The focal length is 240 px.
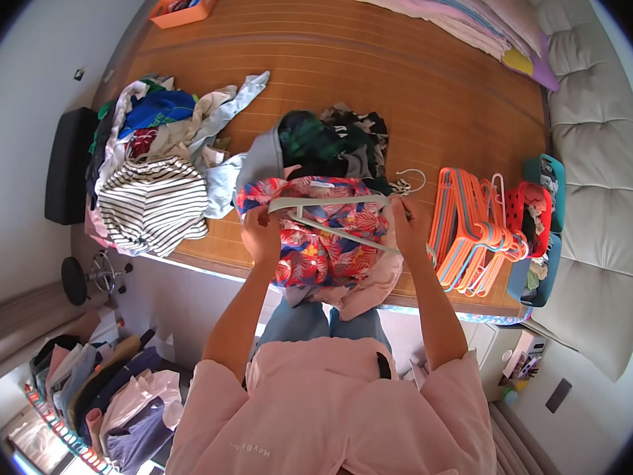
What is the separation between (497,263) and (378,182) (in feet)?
1.59

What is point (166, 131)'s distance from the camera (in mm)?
631

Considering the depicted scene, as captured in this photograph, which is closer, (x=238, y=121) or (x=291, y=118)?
(x=291, y=118)

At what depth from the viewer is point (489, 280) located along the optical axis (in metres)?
0.67

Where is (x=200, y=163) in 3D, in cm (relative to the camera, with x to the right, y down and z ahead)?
(-36.2, -23.1, 67.2)

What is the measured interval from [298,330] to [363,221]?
317 mm

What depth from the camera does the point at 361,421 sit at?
0.708 feet

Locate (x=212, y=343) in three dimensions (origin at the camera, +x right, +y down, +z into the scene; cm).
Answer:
(-16.3, 16.6, 33.1)

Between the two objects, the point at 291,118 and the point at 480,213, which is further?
the point at 480,213

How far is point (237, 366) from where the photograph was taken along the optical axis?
324 millimetres

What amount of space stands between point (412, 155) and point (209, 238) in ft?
2.34

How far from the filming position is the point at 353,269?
0.65 meters

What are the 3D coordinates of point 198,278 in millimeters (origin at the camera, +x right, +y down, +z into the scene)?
(-692, 241, 1299)

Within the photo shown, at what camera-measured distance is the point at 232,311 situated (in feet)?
1.20

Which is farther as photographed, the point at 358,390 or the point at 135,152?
the point at 135,152

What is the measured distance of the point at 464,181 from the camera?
0.66 meters

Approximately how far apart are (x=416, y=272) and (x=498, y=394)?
125.4 centimetres

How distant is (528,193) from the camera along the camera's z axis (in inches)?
20.67

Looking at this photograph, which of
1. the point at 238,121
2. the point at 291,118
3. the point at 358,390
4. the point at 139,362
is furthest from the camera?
the point at 139,362

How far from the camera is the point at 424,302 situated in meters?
0.38

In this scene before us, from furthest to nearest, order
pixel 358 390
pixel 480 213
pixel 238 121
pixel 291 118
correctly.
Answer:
pixel 238 121 > pixel 480 213 > pixel 291 118 > pixel 358 390

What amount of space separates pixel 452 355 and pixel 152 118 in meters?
0.98

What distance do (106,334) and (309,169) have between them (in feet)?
5.09
